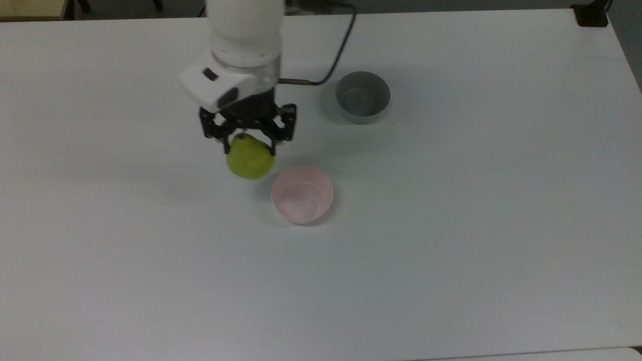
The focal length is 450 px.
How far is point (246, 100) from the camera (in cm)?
58.4
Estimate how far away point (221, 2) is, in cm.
46.0
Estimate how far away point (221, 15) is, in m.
0.47
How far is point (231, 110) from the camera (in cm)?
60.7
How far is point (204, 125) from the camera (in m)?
0.66
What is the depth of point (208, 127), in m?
0.67
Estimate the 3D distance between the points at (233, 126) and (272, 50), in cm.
16.5
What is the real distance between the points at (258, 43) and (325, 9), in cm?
11.5
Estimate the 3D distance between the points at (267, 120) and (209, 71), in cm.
14.0
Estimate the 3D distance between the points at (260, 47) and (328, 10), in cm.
11.5
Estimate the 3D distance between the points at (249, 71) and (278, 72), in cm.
5.3
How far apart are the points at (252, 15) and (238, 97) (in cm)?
11.4
